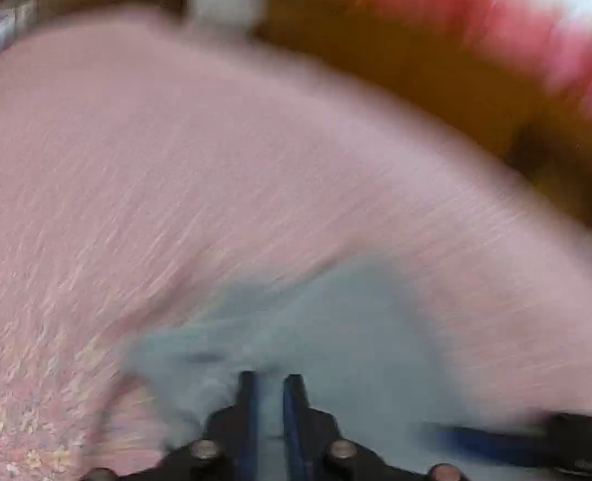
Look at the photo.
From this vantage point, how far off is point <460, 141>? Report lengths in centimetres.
138.3 cm
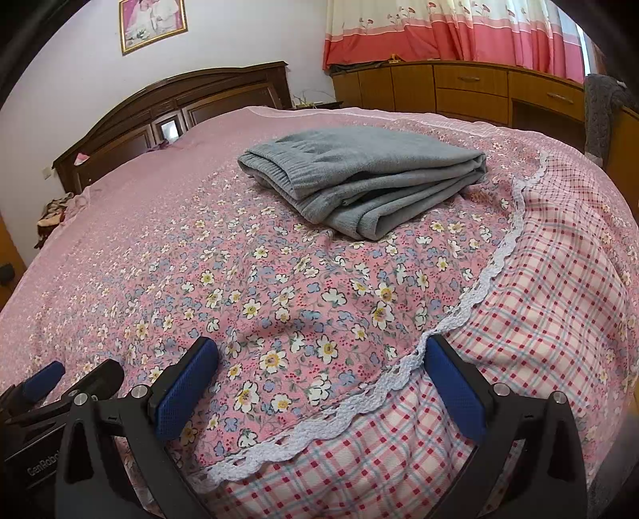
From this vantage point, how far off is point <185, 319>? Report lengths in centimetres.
13.6 cm
